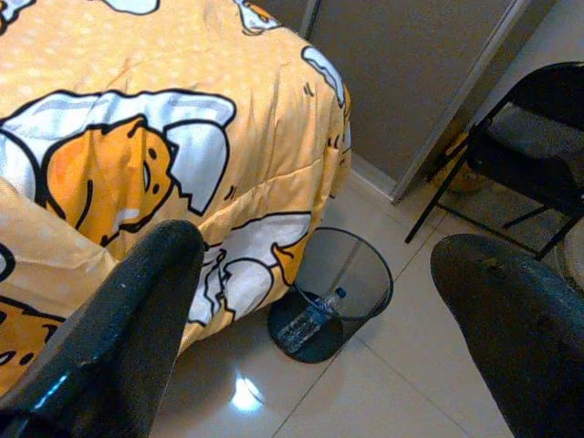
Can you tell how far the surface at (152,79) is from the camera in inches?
17.0 inches.
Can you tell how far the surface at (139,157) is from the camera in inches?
15.3 inches.
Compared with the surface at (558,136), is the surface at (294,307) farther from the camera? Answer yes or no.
No.
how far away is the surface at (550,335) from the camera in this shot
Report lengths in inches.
2.5 inches.
